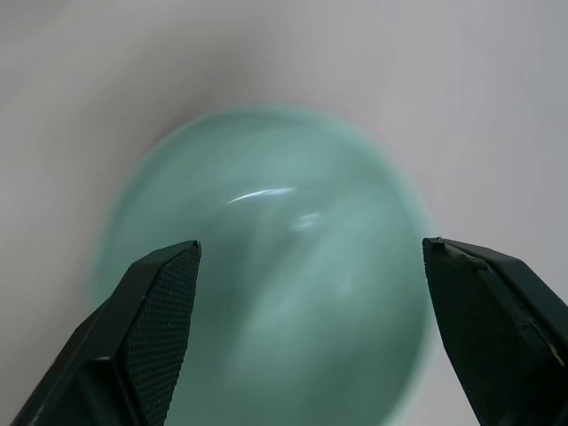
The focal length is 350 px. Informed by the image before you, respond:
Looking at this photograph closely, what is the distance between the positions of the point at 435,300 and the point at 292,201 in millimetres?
79

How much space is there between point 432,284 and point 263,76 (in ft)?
0.387

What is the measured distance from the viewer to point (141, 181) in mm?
135

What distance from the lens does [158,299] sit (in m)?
0.071

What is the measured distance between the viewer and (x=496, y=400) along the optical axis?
0.223ft

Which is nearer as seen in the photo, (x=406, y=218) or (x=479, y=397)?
(x=479, y=397)

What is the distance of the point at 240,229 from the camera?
0.499ft

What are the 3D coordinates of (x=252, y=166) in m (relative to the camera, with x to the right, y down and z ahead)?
(-0.012, -0.020, 0.153)

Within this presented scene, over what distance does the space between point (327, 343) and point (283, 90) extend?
4.59 inches

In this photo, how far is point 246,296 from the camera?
0.149 m

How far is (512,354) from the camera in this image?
2.46 inches

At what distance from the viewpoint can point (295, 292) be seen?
15.4 cm

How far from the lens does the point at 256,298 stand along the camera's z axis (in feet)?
0.492

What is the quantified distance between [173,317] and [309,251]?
0.284ft

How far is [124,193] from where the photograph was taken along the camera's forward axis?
0.432ft

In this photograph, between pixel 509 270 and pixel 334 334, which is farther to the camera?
pixel 334 334

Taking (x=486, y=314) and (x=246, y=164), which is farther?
(x=246, y=164)

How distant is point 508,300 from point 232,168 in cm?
11.2

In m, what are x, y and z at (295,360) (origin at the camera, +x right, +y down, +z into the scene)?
(0.007, 0.063, 0.149)

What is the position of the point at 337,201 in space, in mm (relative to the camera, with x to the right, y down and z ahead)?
(27, -5, 160)
